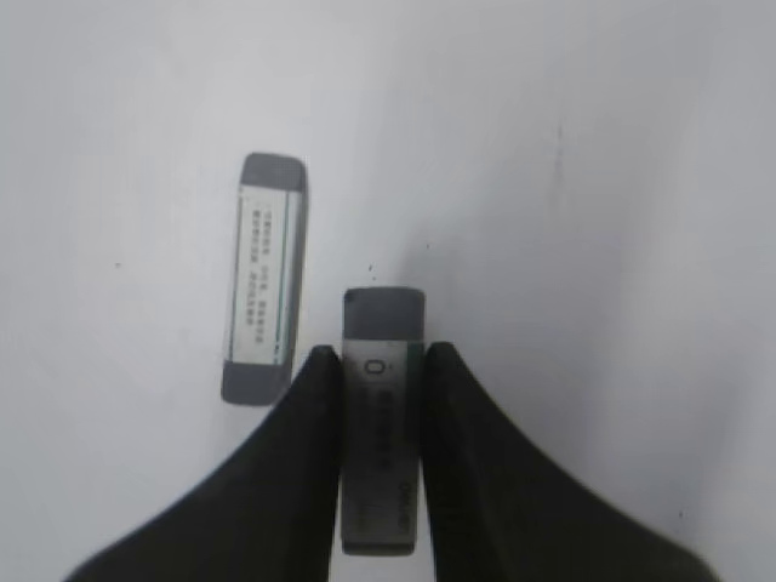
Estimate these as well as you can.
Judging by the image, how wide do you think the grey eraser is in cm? 1.2
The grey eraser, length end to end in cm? 4.9
